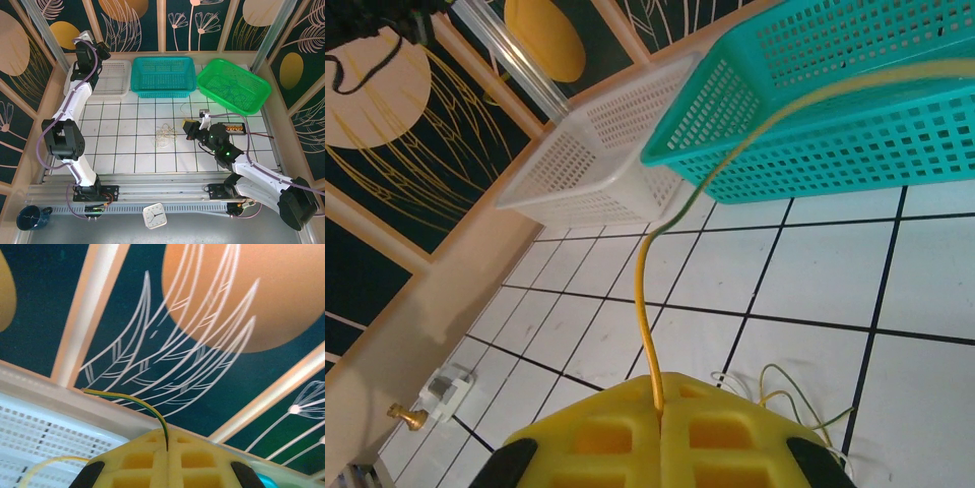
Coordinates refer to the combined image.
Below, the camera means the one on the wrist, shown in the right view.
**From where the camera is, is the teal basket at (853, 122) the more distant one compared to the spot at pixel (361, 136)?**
No.

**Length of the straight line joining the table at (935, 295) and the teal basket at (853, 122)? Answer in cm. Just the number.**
12.7

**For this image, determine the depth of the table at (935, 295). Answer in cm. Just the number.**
26.0

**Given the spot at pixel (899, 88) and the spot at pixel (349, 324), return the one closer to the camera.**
spot at pixel (899, 88)

